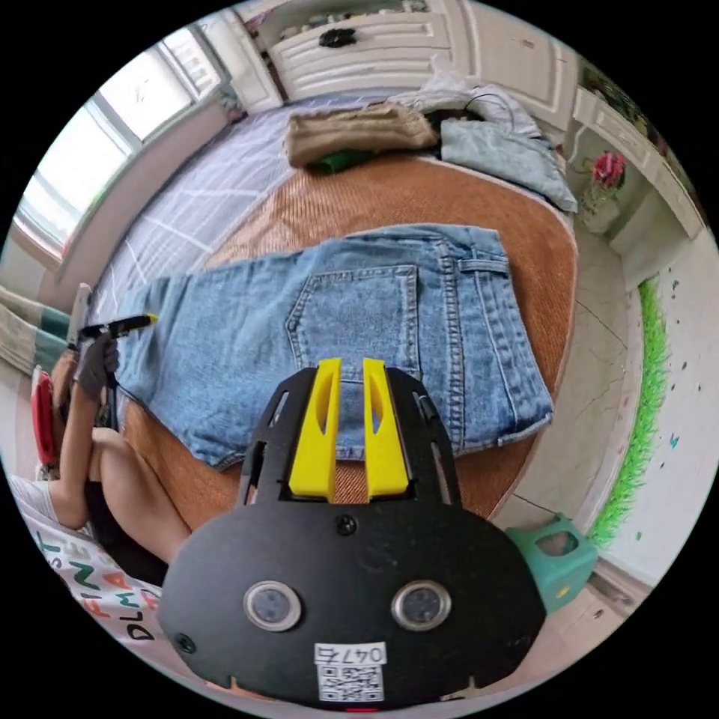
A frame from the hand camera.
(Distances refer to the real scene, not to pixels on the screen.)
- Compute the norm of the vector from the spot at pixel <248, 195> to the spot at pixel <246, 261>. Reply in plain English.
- As the crow flies, the spot at pixel <248, 195> to the spot at pixel <246, 261> is 34.0 centimetres.
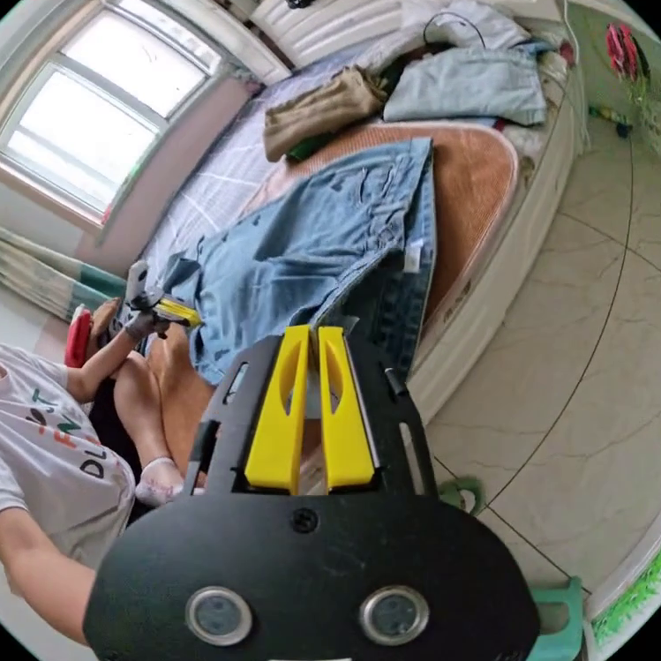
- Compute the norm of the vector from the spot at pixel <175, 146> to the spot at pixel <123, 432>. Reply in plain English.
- As the crow flies, the spot at pixel <175, 146> to the spot at pixel <123, 432> is 215.1 centimetres.
